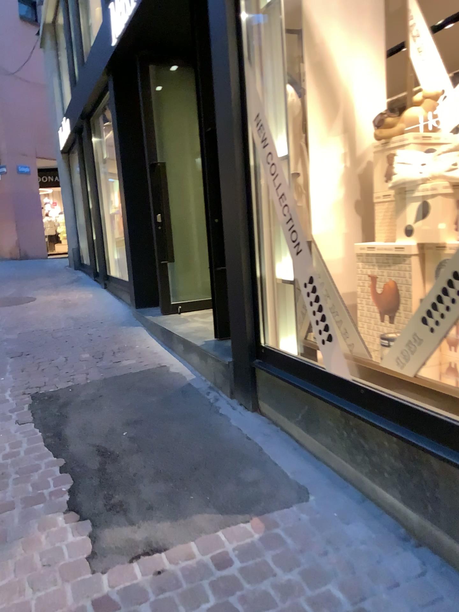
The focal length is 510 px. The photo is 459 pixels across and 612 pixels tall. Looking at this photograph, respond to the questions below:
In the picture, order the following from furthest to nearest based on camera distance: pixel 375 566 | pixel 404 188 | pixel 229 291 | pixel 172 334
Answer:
1. pixel 172 334
2. pixel 229 291
3. pixel 404 188
4. pixel 375 566

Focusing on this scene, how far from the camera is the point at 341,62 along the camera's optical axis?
310 centimetres

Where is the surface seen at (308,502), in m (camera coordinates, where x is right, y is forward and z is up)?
(0.33, 2.11, -0.85)

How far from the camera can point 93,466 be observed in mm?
2502

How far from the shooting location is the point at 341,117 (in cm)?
317

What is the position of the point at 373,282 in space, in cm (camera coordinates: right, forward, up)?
(84, 292, 10)

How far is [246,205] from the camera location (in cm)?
288

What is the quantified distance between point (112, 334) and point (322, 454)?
9.87ft

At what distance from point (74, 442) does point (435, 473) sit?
1.88 metres

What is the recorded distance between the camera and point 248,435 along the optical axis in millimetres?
2746

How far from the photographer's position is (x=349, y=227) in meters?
3.24

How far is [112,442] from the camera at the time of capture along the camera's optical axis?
9.03 feet

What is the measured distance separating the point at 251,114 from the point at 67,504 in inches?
84.6

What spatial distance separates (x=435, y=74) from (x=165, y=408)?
2.54m

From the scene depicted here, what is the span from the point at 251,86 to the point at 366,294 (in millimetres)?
1356

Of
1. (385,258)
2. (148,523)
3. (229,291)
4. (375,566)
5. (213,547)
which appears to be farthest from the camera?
(229,291)

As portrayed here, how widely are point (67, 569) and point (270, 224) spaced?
1.90 metres

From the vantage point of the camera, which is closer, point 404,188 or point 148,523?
point 148,523

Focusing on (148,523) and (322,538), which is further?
(148,523)

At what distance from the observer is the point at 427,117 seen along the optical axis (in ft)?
9.27

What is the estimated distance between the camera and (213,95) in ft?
10.4

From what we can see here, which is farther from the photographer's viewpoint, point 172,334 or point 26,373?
point 172,334

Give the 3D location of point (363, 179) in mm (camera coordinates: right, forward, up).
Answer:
(842, 3152, 749)
